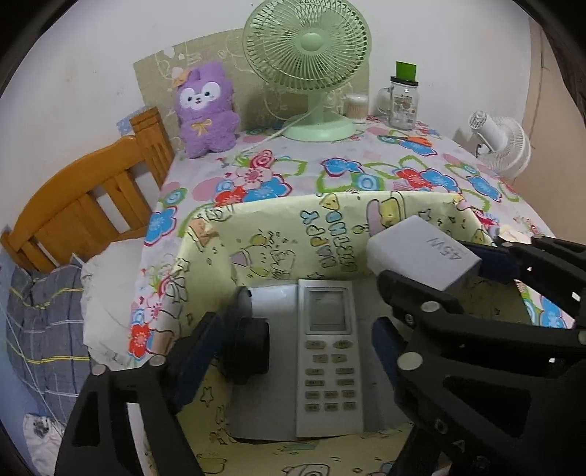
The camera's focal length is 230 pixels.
* **farther one between the surface at (410, 294) and the surface at (305, 405):** surface at (305, 405)
* **viewer distance to the surface at (411, 207) (millimetres):** 138
* **which farther the surface at (196, 281) or the surface at (215, 239):** surface at (215, 239)
* **the surface at (352, 422) depth estimate (millimetres):** 111
* **depth to the surface at (434, 103) (millimetres):** 534
